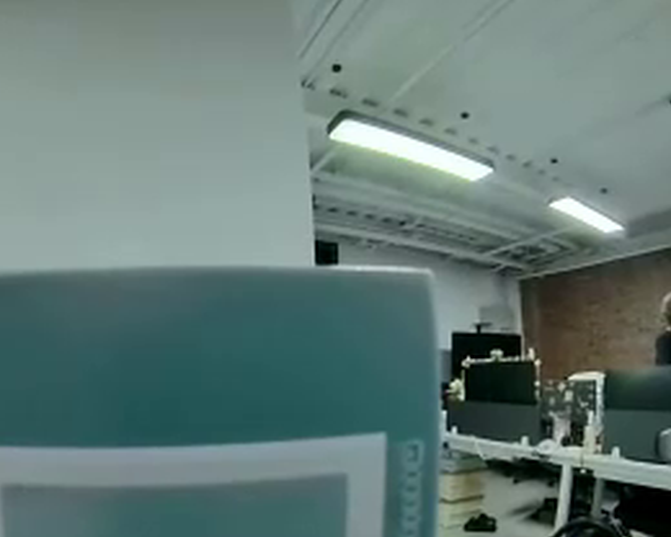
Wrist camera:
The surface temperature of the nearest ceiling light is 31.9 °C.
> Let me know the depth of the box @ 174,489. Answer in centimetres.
5
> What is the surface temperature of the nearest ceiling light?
31.9 °C
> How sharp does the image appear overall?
The image is somewhat soft and blurry, particularly in the close foreground.
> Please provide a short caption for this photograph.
Close view of an object in an office
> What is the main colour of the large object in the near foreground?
Teal
